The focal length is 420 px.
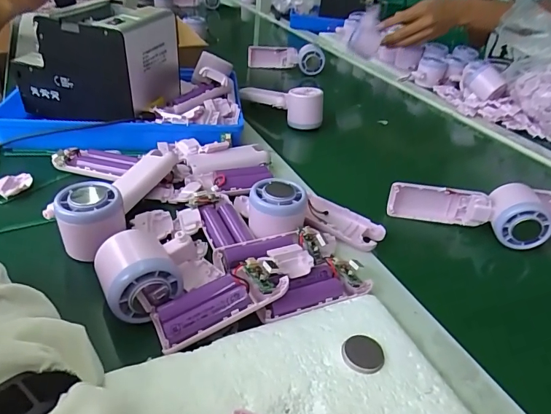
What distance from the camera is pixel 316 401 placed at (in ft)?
0.910

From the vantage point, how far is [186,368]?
0.942 feet

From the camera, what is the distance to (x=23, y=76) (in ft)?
1.787

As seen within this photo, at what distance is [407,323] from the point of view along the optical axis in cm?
34.8

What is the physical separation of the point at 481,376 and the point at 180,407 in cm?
22.0

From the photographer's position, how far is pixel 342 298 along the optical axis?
352 mm

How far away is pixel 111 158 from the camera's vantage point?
0.490 meters

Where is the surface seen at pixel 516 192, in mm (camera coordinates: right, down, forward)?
(268, -16, 463)

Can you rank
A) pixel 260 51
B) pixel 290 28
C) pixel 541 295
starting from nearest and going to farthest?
pixel 541 295
pixel 260 51
pixel 290 28

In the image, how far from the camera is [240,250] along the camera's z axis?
1.225ft

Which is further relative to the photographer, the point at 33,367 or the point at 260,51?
the point at 260,51

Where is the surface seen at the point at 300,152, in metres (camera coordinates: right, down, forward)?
(0.042, -0.090, 0.690)

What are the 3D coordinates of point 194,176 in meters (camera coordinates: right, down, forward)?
(-0.095, -0.036, 0.489)

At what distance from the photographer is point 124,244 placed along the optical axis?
1.103ft

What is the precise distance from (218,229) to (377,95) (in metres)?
0.718

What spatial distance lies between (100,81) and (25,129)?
107 millimetres

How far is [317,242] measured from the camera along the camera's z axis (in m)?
0.397

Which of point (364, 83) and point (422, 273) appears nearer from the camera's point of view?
point (422, 273)

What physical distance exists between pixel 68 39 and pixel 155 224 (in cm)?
25.6

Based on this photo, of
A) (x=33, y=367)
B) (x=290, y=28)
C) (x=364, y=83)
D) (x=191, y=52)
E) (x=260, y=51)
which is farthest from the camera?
(x=290, y=28)

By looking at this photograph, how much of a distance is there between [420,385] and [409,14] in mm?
768

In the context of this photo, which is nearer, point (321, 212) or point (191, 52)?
point (321, 212)

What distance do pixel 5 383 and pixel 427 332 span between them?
0.292 metres
